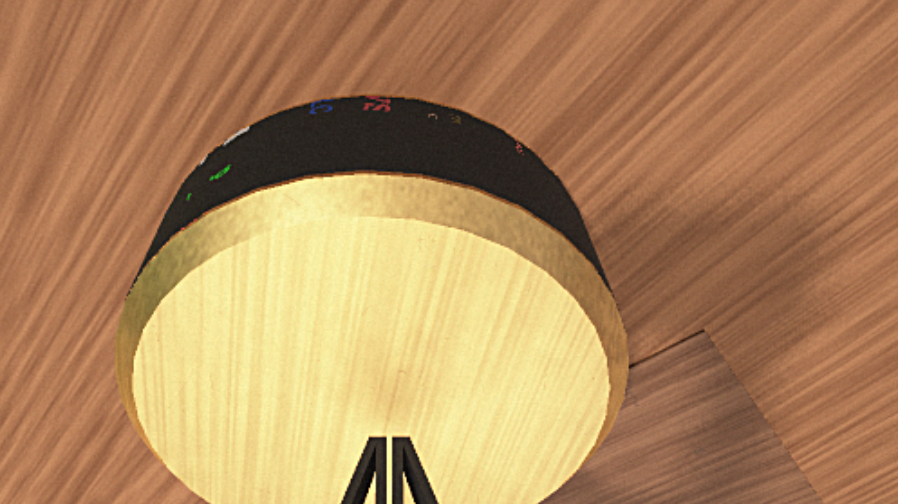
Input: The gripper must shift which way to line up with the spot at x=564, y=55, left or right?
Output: Right.
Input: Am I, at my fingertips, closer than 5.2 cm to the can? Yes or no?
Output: Yes.
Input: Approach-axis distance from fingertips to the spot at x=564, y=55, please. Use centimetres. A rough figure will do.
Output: 4 cm.
